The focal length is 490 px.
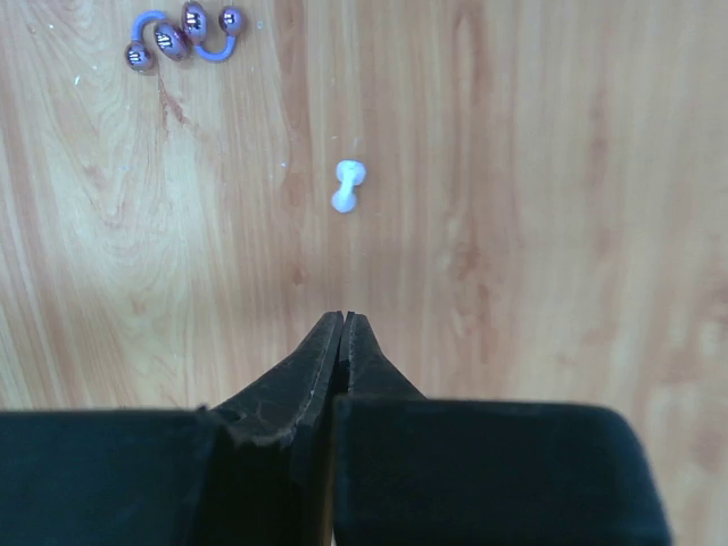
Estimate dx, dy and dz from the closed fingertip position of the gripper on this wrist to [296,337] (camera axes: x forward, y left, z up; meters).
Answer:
(0.143, 0.033, -0.021)

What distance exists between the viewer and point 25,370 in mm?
270

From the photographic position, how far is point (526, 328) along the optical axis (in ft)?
1.039

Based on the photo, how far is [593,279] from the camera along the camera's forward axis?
0.314m

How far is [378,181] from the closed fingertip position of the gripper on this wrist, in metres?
0.142

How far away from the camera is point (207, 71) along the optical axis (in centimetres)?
24.2

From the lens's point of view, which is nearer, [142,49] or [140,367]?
[142,49]

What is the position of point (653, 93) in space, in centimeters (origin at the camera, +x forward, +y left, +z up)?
(28.5, -16.9, 10.5)

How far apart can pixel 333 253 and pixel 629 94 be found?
0.195 m

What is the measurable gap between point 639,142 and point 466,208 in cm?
11.3

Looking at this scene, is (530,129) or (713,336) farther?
(713,336)

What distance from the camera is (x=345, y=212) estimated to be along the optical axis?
27.5 cm

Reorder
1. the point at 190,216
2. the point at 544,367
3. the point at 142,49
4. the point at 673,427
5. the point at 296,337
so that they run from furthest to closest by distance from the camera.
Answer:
1. the point at 673,427
2. the point at 544,367
3. the point at 296,337
4. the point at 190,216
5. the point at 142,49

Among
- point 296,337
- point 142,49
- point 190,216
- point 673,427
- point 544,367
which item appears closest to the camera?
point 142,49

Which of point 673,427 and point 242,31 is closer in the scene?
point 242,31

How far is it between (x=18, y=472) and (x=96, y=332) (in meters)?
0.272

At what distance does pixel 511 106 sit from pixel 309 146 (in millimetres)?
115

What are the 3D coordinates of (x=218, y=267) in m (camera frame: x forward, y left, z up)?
(0.272, 0.081, 0.003)

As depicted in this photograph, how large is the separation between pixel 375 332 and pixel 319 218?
0.258ft

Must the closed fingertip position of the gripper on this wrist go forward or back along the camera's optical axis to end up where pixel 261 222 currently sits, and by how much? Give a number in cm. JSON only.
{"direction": "forward", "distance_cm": 11.9}

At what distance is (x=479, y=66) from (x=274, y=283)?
0.541 ft

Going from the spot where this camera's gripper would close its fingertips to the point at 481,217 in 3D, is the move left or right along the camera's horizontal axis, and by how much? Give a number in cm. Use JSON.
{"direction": "right", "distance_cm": 7.7}

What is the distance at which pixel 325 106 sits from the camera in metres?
0.257

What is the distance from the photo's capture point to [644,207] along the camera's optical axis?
30.5 cm

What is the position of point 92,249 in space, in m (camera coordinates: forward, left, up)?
(0.258, 0.145, 0.012)

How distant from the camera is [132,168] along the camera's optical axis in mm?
250

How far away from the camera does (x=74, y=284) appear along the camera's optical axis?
261mm
